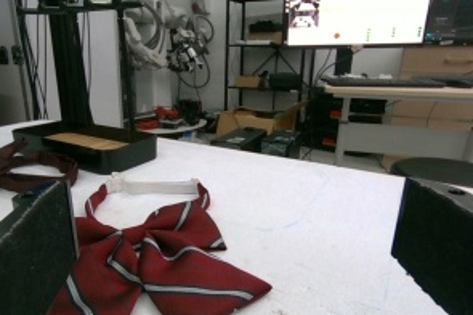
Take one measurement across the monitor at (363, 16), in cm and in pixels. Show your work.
Physical size ≈ 57.7 cm
Opposite edges: (286, 16), (425, 16)
Size in the image = 425 − 286 = 139 px
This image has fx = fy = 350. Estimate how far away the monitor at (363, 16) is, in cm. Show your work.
Distance from the camera = focal length × physical size / size in the image = 350 × 57.7 / 139 = 145.3 cm
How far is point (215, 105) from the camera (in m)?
3.561
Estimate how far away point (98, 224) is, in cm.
24.8
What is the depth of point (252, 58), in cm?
331.4
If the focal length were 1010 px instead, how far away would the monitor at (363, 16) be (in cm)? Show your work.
Distance from the camera = focal length × physical size / size in the image = 1010 × 57.7 / 139 = 419.3 cm
